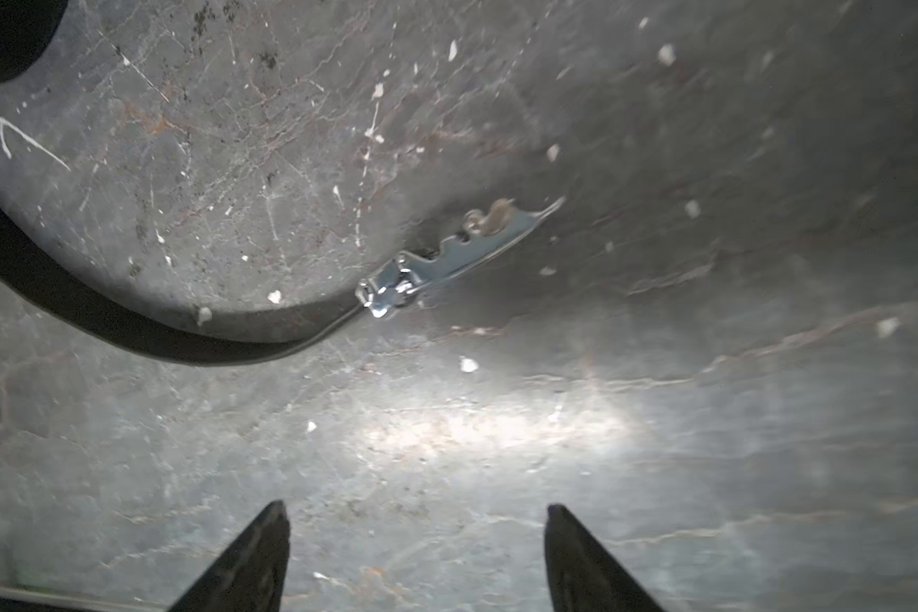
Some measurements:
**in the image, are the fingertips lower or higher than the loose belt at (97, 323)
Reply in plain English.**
The fingertips are lower in the image.

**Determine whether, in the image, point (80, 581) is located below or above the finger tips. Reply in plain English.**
In the image, point (80, 581) is below the finger tips.

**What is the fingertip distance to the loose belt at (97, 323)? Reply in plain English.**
Distance from the claw tips to the loose belt at (97, 323) is estimated at 251 mm.

